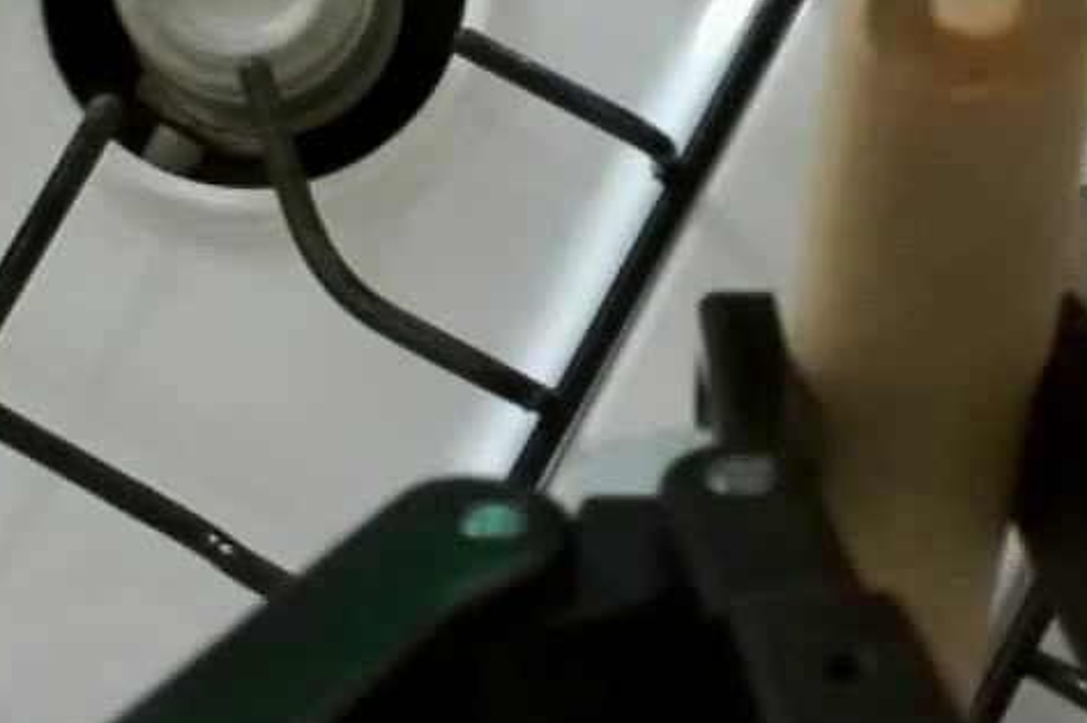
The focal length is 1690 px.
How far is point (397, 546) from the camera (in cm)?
11.6
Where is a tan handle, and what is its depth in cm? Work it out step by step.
Pixel: (938, 256)
Edge pixels: (803, 262), (1059, 308)
Size in pixels = √((1059 - 803)² + (308 - 262)²) = 260 px
Real size ≈ 2.3 cm
Depth = focal length × real size / size in pixels = 1690 × 2.3 / 260 = 14.9 cm
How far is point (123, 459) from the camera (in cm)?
38.2
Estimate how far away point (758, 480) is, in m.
0.13
